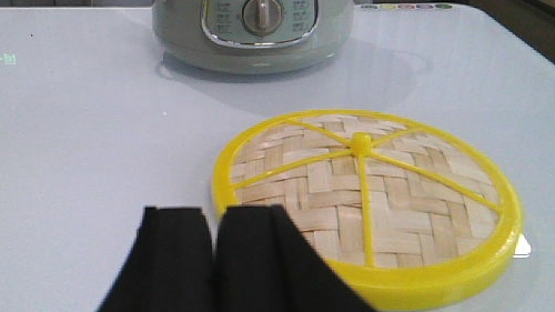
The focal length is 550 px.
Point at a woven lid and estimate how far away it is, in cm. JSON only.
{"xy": [405, 209], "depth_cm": 35.6}
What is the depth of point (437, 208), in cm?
36.0
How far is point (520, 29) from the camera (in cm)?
138.5
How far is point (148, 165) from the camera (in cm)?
46.7
